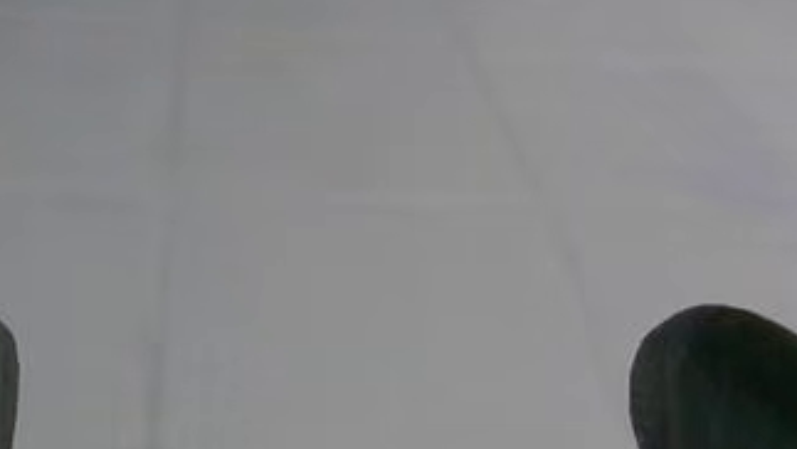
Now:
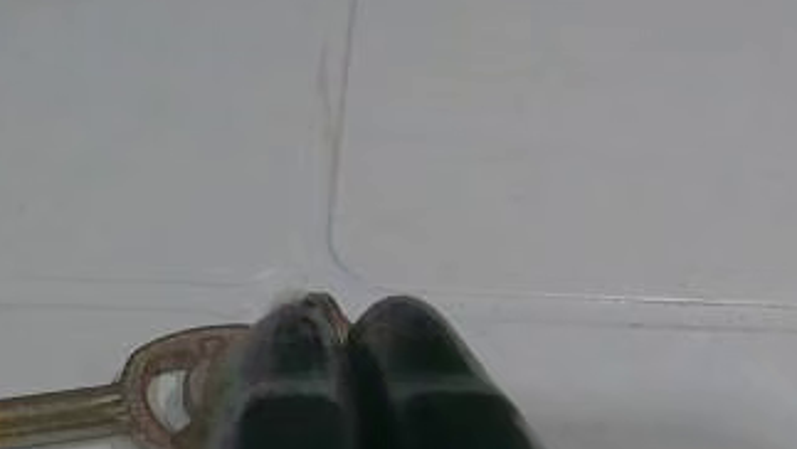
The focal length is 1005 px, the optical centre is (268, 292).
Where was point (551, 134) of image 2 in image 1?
[319, 383]
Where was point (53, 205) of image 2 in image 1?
out of view
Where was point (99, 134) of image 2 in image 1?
out of view
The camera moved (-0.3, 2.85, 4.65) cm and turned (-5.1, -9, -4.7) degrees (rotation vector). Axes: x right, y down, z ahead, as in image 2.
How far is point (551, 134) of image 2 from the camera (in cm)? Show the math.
In image 1: (319, 383)
Lens distortion: small
With the camera's turn undone = (319, 383) rotated by (5.1, 9, 4.7) degrees = (475, 305)
Disparity in y = 305 − 134 = 171 px
Pixels from centre = 305 − 292 = 13 px
Depth = (focal length × move down − pixels from centre × move ahead) ÷ disparity = (1005 × 2.85 − 13 × 4.65) ÷ 171 = (2864.25 − 60.45) ÷ 171 = 2803.8 ÷ 171 = 16.4 cm
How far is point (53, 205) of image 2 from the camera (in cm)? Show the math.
In image 1: out of view, so can't triangulate
Depth by eye ≈ 14.3 cm
